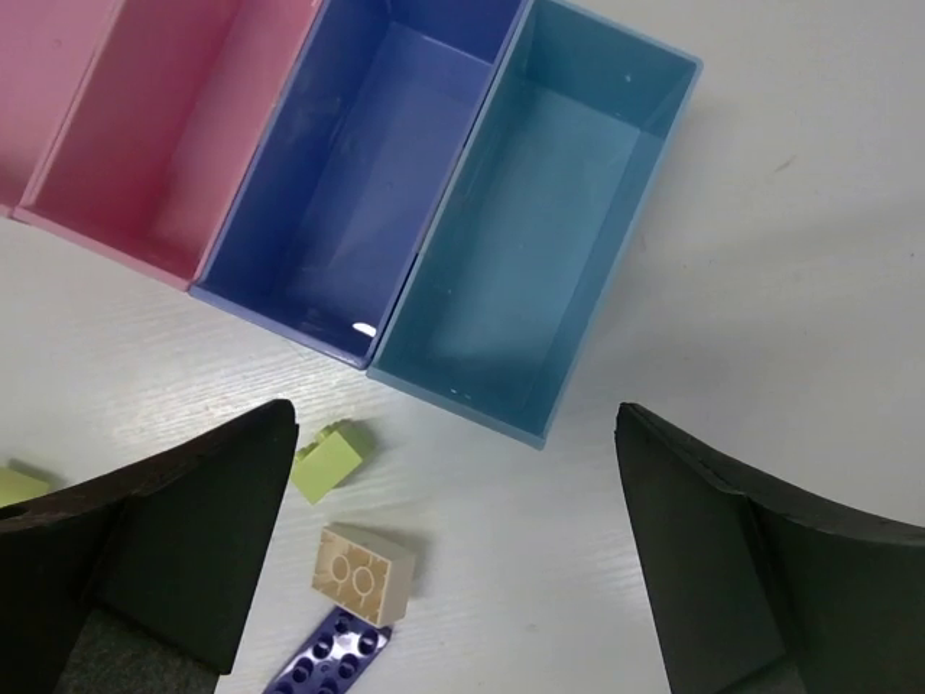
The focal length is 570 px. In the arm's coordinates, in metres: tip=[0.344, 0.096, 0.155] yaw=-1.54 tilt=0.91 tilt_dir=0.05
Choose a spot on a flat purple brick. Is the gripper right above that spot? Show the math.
Flat purple brick: at (330, 658)
Going straight down, the gripper lands at: (465, 400)
Offset right in the picture ≈ -0.070 m
Offset up in the picture ≈ -0.132 m
Picture right, in the arm's axes = (cos(yaw), sin(yaw)) = (cos(-1.54), sin(-1.54)) = (0.031, -1.000)
Picture up, in the arm's axes = (-sin(yaw), cos(yaw)) = (1.000, 0.031)
Move = offset right * picture right + offset up * picture up = -0.070 * (0.031, -1.000) + (-0.132) * (1.000, 0.031) = (-0.134, 0.066) m
Target = tip + move = (0.344, 0.096) + (-0.134, 0.066) = (0.210, 0.162) m
Distance to move = sqrt((-0.134)^2 + 0.066^2) = 0.149 m
Lined up (within 0.02 m)? 0.149 >= 0.02, so no
